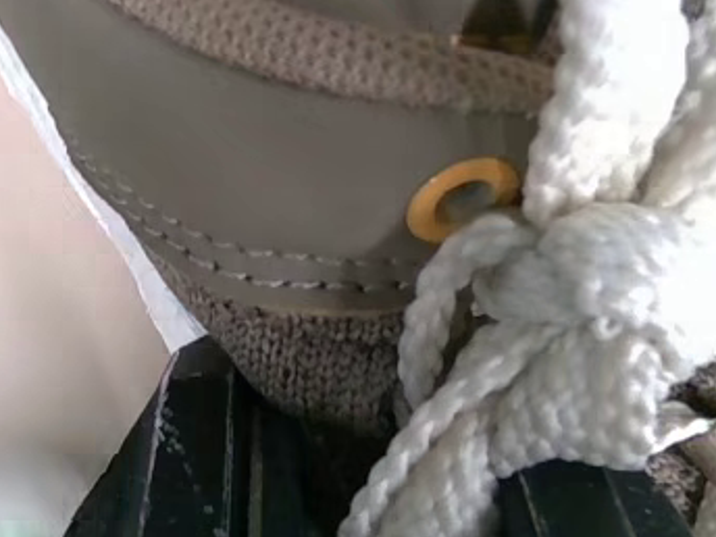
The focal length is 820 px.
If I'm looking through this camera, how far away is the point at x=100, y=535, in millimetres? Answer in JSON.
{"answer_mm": 61}
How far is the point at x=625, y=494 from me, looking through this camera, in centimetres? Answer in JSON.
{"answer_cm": 6.2}
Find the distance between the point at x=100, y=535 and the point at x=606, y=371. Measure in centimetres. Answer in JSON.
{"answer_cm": 3.9}
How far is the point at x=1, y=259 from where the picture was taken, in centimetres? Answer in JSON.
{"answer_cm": 23.8}
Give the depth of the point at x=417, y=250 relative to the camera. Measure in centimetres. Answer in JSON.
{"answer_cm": 6.6}
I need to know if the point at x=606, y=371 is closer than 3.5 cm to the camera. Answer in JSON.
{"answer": false}
